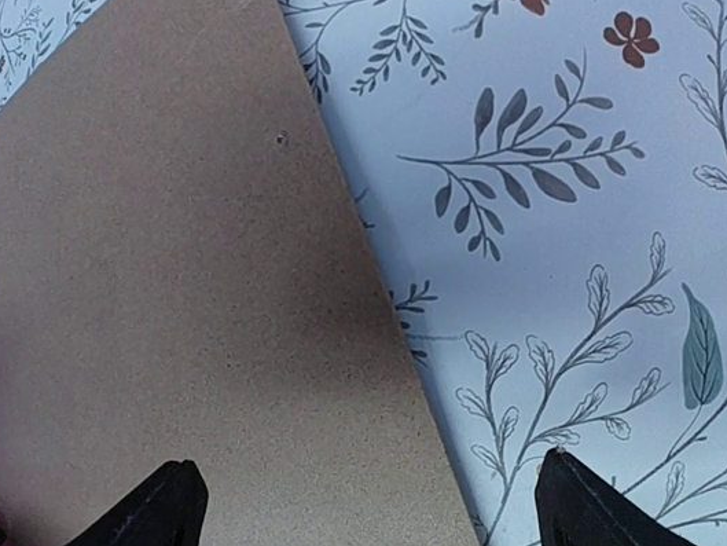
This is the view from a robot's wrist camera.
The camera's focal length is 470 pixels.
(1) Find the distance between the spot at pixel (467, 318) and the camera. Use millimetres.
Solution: 127
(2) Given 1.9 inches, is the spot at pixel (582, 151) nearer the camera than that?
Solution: no
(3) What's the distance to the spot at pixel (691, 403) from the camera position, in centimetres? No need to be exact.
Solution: 11
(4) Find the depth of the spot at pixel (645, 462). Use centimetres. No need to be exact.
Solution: 11
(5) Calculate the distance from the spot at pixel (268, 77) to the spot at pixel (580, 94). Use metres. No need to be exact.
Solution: 0.10
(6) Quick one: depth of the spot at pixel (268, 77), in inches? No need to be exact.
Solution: 6
